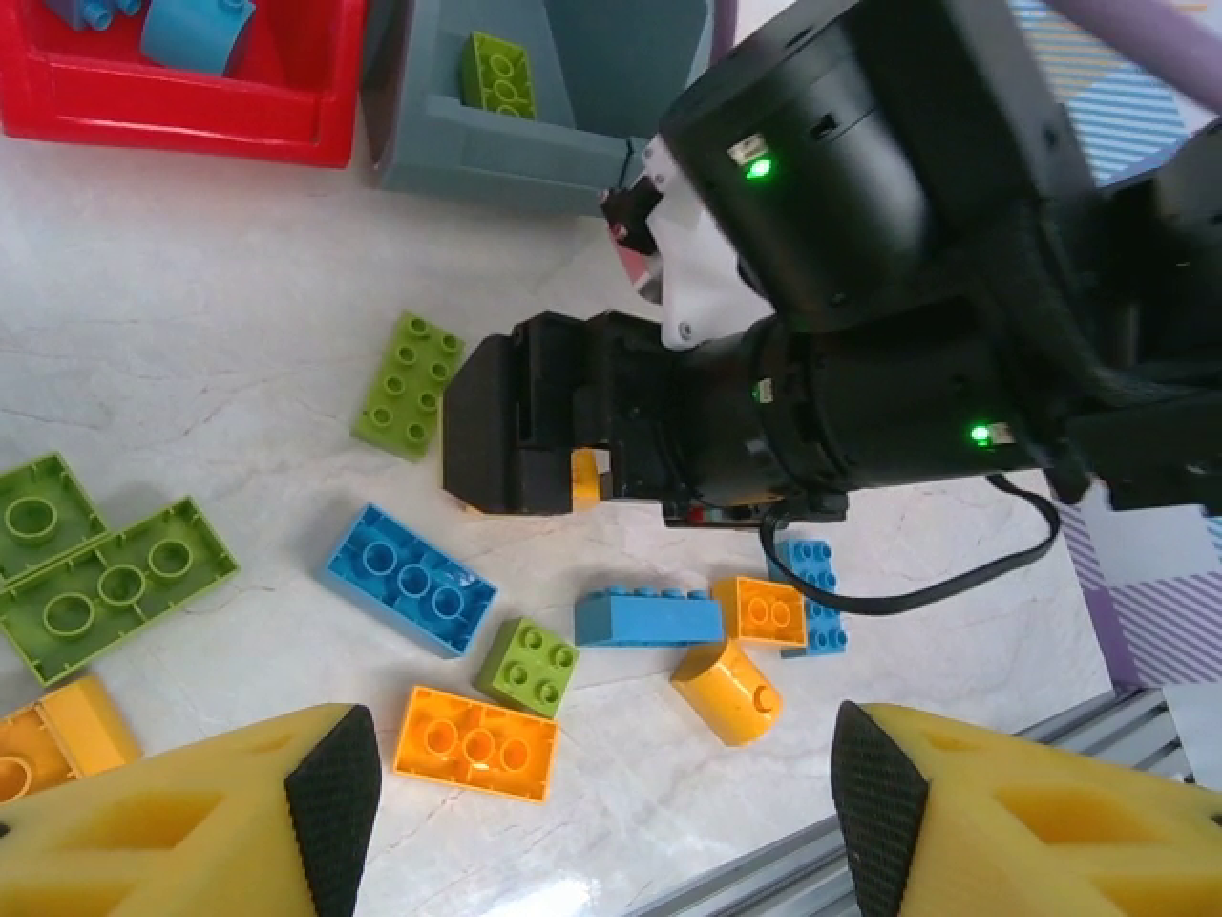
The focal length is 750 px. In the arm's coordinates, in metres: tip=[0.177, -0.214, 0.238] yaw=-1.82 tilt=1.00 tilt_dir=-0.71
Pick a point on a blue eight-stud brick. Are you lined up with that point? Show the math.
Blue eight-stud brick: at (411, 579)
Where the gripper would land if lowered straight down: (244, 766)
Gap right in the picture ~ 0.047 m
Gap up in the picture ~ 0.070 m
Picture right, in the arm's axes = (cos(yaw), sin(yaw)) = (cos(-1.82), sin(-1.82)) = (-0.247, -0.969)
Picture up, in the arm's axes = (-sin(yaw), cos(yaw)) = (0.969, -0.247)
Move = gap right * picture right + gap up * picture up = 0.047 * (-0.247, -0.969) + 0.070 * (0.969, -0.247) = (0.056, -0.063) m
Target = tip + move = (0.177, -0.214) + (0.056, -0.063) = (0.233, -0.277) m
Distance to move = sqrt(0.056**2 + (-0.063)**2) = 0.084 m
Lined up (within 0.02 m)? 0.084 >= 0.02, so no
